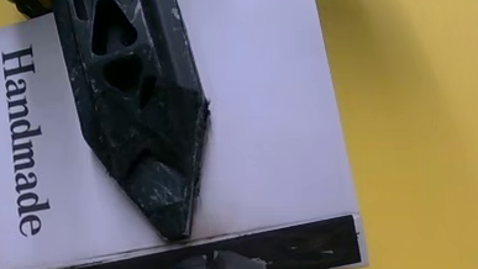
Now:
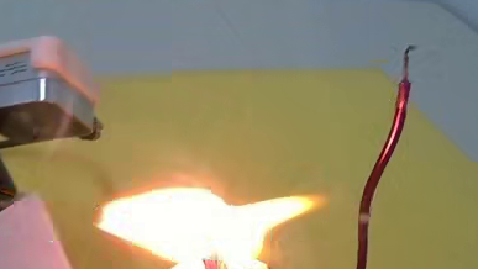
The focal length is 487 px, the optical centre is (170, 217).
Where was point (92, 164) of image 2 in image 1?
out of view
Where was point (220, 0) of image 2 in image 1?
out of view
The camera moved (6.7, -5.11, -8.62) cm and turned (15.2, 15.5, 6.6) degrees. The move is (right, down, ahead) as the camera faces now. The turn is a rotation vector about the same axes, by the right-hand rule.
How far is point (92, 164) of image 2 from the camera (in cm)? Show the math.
In image 1: out of view, so can't triangulate
Estimated depth: about 33.3 cm
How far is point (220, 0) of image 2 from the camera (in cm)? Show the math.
In image 1: out of view, so can't triangulate
Estimated depth: about 60.0 cm
